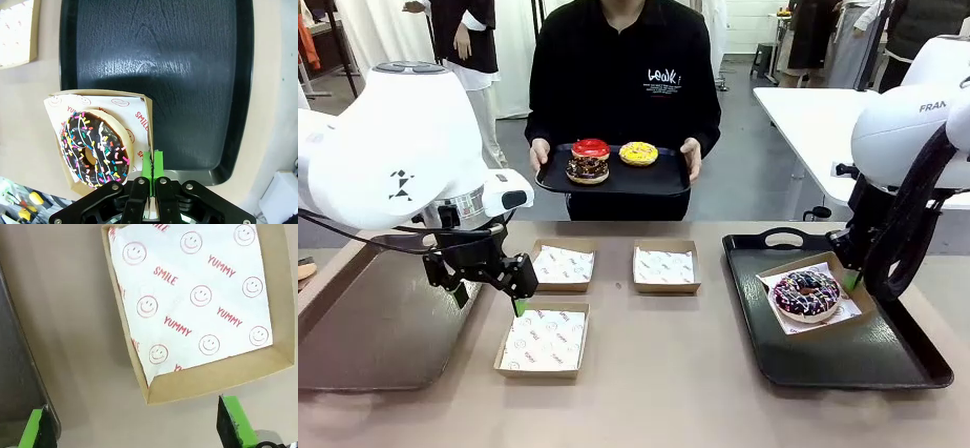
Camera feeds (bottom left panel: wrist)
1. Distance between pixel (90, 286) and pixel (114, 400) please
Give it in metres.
0.105 m
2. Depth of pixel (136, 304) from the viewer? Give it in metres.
0.240 m
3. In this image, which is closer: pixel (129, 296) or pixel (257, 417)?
pixel (129, 296)
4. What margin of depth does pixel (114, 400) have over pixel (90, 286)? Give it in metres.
0.037 m
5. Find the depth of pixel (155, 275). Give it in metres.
0.233 m
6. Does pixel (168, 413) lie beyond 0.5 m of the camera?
no
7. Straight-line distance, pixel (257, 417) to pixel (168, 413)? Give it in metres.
0.095 m
